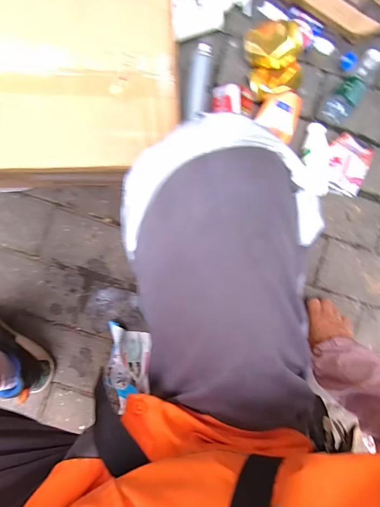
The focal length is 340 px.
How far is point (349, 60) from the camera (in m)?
0.708
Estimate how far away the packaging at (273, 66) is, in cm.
69.1
